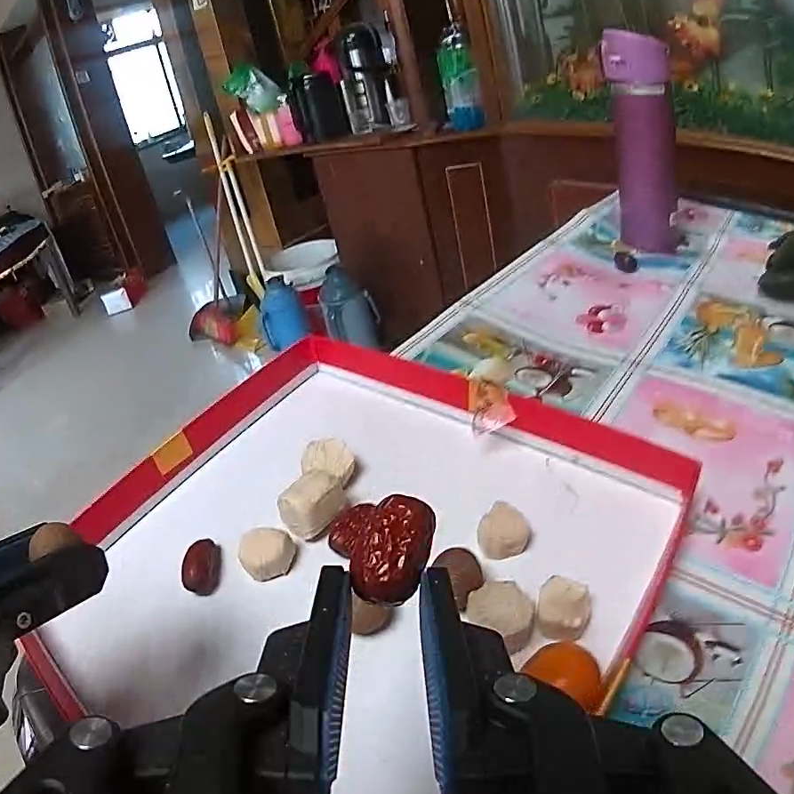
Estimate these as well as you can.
Approaching the orange at (560, 663) to sweep it apart from the wrinkled red date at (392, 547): come at it from the right or left, in camera terms?
a. right b. left
b
Which side of the wrinkled red date is the inner side, facing the orange at (560, 663), in the image, left or right?
a. right b. left
a
Of the two upright gridlines in a rule-of-thirds overlay, which one, left or right, is more distant from the tray at (605, 499)?
a. right b. left
b
